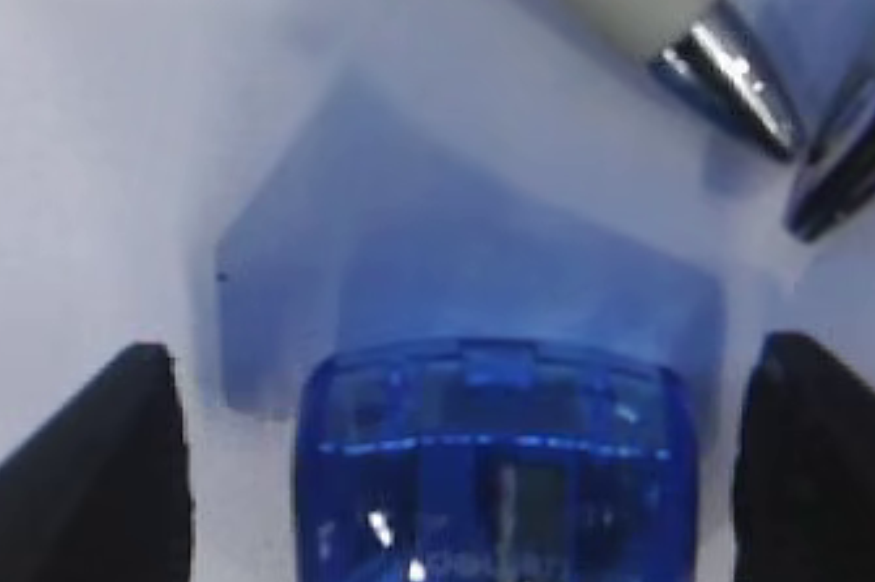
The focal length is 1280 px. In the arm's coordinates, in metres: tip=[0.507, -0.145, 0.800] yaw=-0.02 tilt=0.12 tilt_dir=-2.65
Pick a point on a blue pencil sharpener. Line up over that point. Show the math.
Blue pencil sharpener: pixel (497, 536)
Going straight down, the gripper lands at: (452, 375)
Error right in the picture ≈ 0.005 m
Error up in the picture ≈ -0.008 m
Picture right, in the arm's axes = (cos(yaw), sin(yaw)) = (cos(-0.02), sin(-0.02)) = (1.000, -0.020)
Picture up, in the arm's axes = (-sin(yaw), cos(yaw)) = (0.020, 1.000)
Move = error right * picture right + error up * picture up = 0.005 * (1.000, -0.020) + (-0.008) * (0.020, 1.000) = (0.005, -0.008) m
New position = tip + move = (0.507, -0.145) + (0.005, -0.008) = (0.512, -0.153) m
Length of the move = sqrt(0.005^2 + (-0.008)^2) = 0.009 m
Lined up to begin with (within 0.02 m)? 0.009 < 0.02, so yes
